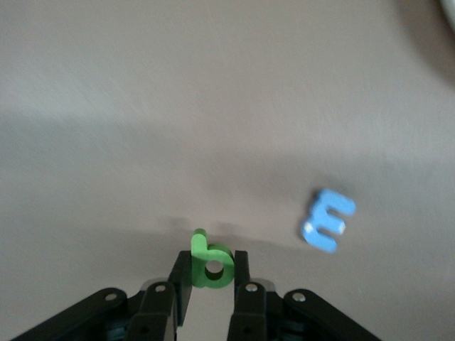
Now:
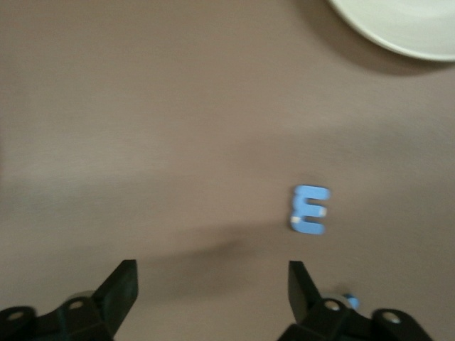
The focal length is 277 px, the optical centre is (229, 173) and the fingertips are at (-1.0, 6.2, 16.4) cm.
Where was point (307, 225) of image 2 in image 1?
[318, 237]
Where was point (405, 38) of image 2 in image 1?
out of view
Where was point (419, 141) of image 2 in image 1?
out of view
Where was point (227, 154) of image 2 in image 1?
[254, 129]
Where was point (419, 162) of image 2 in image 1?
out of view
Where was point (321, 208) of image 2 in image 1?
[340, 223]
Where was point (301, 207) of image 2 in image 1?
[318, 215]
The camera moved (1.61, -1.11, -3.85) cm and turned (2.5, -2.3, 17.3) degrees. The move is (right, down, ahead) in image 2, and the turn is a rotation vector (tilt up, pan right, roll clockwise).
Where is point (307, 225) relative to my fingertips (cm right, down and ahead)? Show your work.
Same point in image 1: (318, 237)
Lens distortion: small
Without the rotation = (318, 237) rotated by (-2.5, 2.3, -17.3) degrees = (348, 219)
Shift in x = 348 − 307 = 41 px
Pixels from centre = 348 − 229 = 119 px
Depth = (focal length × move right − pixels from centre × move ahead) ÷ shift = (277 × 1.61 − 119 × (-3.85)) ÷ 41 = (445.97 − (-458.15)) ÷ 41 = 904.12 ÷ 41 = 22.1 cm
Right of the camera = (x − centre x) × depth ÷ focal length = (307 − 229) × 22.1 ÷ 277 = 6.2 cm
Down from the camera = (y − centre y) × depth ÷ focal length = (225 − 173) × 22.1 ÷ 277 = 4.1 cm
From the fingertips = (right, down, depth) − fingertips = (6.2, 4.1, 22.1) − (-1.0, 6.2, 16.4) = (7.2, -2.1, 5.7) cm
Between the fingers? no
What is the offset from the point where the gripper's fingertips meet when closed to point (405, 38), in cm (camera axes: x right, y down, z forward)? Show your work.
Same point in image 1: out of view, so can't triangulate
Estimated depth ≈ 19.9 cm
Right of the camera ≈ 12.8 cm
Down from the camera ≈ -9.9 cm
From the fingertips = (right, down, depth) − fingertips = (12.8, -9.9, 19.9) − (-1.0, 6.2, 16.4) = (13.8, -16.1, 3.5) cm
Between the fingers? no
